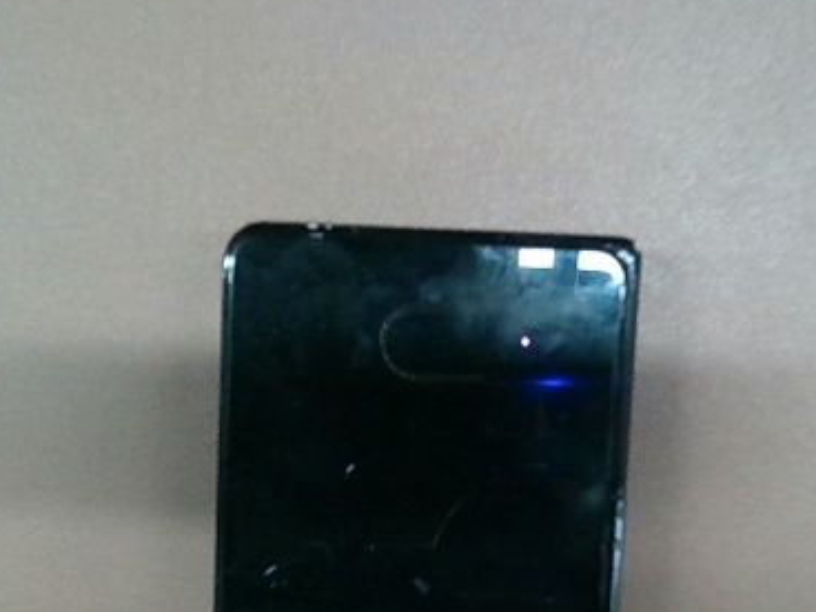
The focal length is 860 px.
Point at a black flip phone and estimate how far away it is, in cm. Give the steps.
Location: (426, 382)
Edges: (218, 573), (617, 583)
Apparent size = sqrt((617 - 218)^2 + (583 - 573)^2) = 399 px
Physical size: about 6.3 cm
Distance from the camera = focal length * physical size / apparent size = 860 * 6.3 / 399 = 13.6 cm
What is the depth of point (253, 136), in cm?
15.5
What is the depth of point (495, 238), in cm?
12.8
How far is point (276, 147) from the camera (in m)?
0.15
